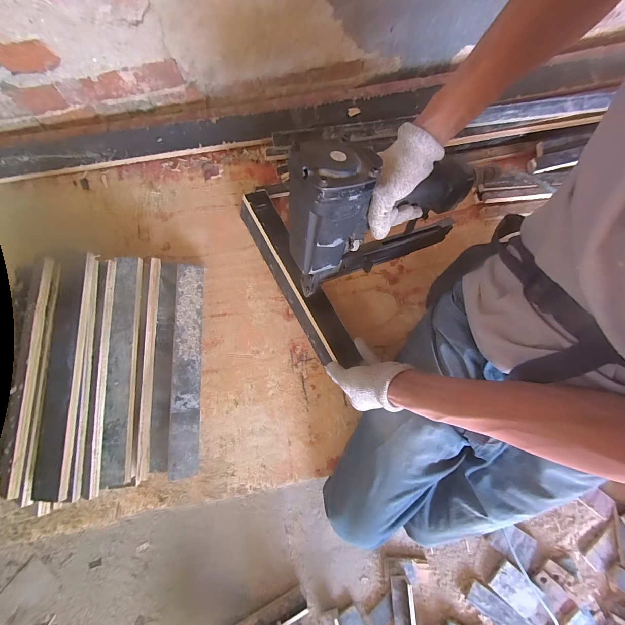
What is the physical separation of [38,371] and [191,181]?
1.406ft

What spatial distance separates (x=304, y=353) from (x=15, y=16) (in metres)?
0.697

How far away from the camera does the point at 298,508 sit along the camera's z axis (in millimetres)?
1081

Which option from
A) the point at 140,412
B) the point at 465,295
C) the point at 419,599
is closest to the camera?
the point at 465,295

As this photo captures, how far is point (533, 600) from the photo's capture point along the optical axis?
1.011 metres

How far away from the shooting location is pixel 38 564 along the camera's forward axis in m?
0.968

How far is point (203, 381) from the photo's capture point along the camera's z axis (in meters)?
0.523

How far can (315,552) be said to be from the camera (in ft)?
3.436

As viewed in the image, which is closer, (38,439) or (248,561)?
(38,439)

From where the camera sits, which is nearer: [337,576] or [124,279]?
[124,279]

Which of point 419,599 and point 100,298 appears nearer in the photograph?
point 100,298

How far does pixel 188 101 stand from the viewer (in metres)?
0.631

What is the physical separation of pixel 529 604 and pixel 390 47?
1773 mm

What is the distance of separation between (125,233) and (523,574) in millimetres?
1651

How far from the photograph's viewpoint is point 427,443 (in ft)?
1.431

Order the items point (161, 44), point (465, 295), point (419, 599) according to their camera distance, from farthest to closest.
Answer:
point (419, 599)
point (161, 44)
point (465, 295)

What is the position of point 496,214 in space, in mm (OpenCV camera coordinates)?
(387, -206, 599)

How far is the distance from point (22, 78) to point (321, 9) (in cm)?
56.0

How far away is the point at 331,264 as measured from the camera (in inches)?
14.92

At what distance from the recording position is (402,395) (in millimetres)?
366

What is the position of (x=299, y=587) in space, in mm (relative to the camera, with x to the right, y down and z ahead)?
(-47, 970, 1004)

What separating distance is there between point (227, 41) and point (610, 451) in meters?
0.816

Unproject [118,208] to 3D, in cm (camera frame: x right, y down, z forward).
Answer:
(-39.4, -21.2, 57.7)
